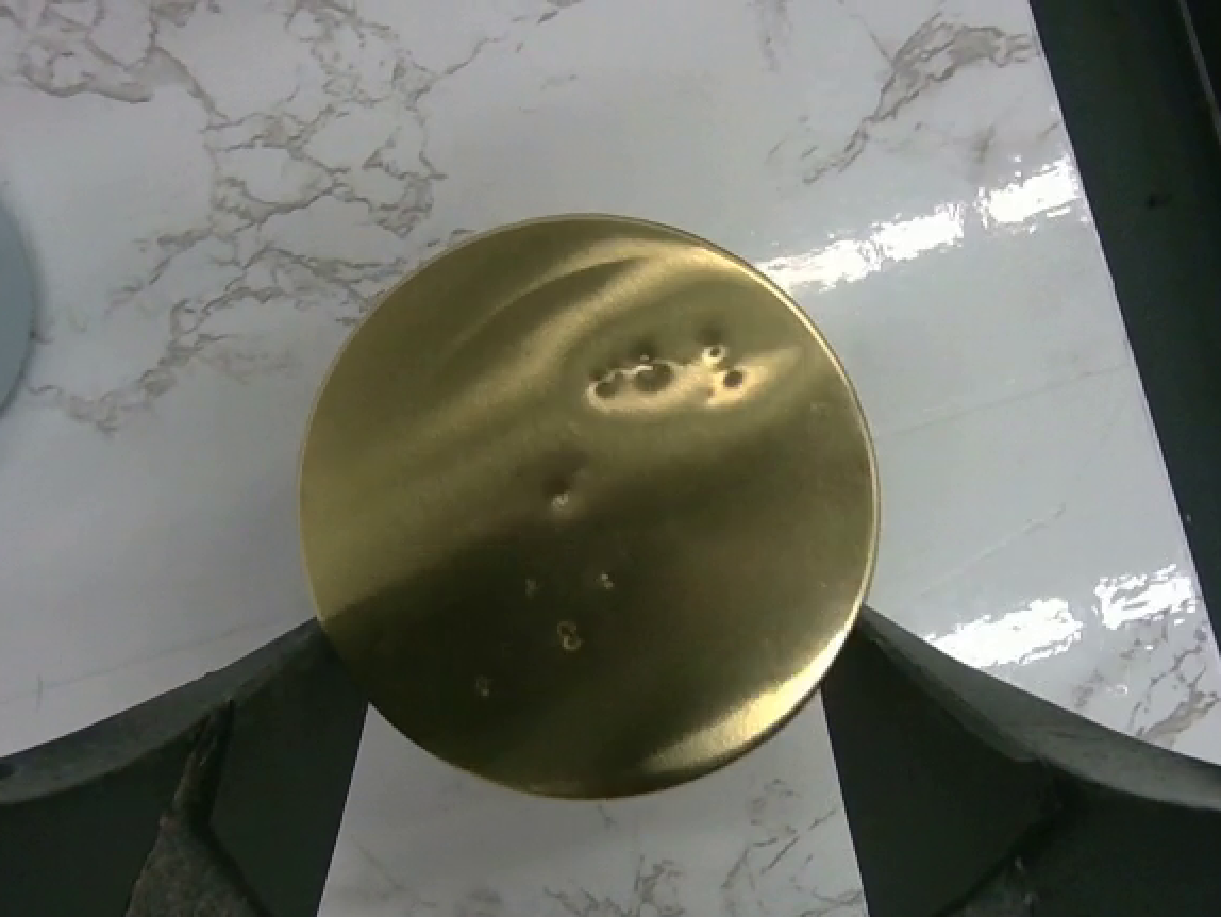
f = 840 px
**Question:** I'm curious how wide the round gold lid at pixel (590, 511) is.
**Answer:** roughly 7.8 cm

